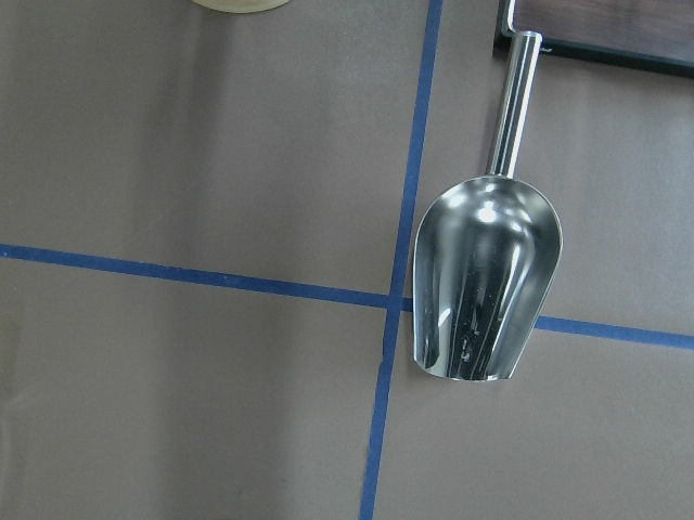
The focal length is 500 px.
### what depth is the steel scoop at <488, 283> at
0.348 m

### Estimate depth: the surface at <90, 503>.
0.362 m

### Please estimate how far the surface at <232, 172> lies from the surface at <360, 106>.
0.108 m

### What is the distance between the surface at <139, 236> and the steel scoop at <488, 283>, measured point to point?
0.254 m

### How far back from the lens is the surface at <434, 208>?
0.348 m

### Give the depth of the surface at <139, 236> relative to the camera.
0.368 m

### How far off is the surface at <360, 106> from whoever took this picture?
0.377 m

